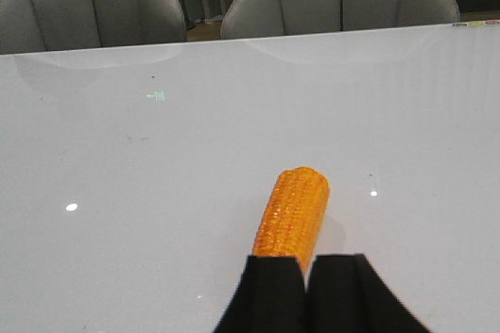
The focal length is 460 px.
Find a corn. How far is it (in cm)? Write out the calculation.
Position in the image: (295, 208)
Opposite edges: (266, 207), (322, 226)
Size in the image = sqrt((322 - 266)^2 + (226 - 207)^2) = 59 px
Actual size ≈ 4.4 cm
Depth = focal length * actual size / size in the image = 460 * 4.4 / 59 = 34.3 cm
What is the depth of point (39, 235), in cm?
40.7
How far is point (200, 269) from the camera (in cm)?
35.6
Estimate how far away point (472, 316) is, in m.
0.30
